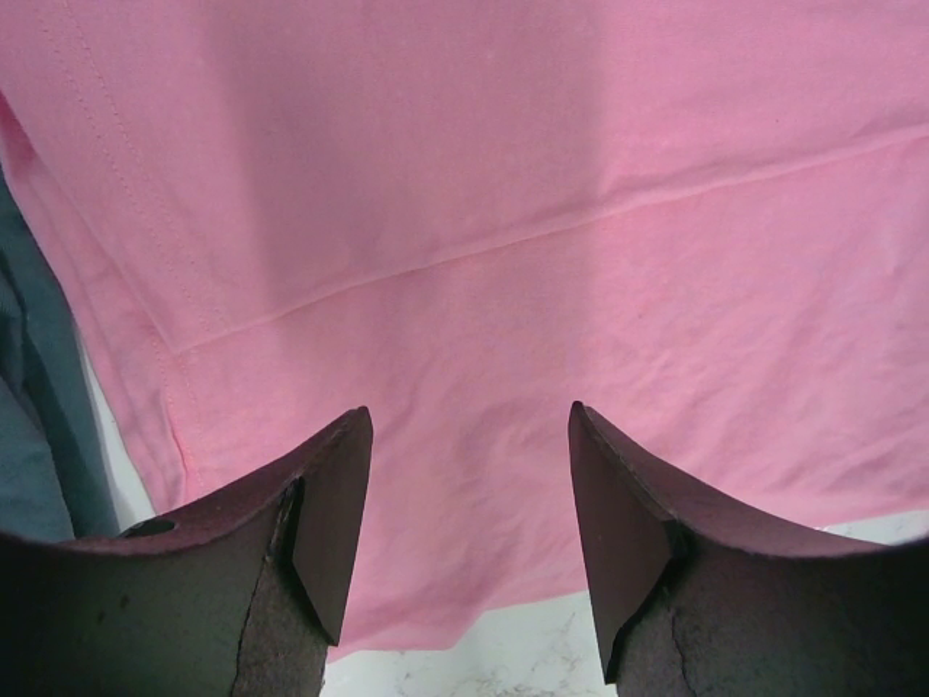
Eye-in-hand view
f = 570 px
Q1. Which direction and how far sideways to align the fingertips with the pink cloth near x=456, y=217?
A1. That's 4 millimeters to the left.

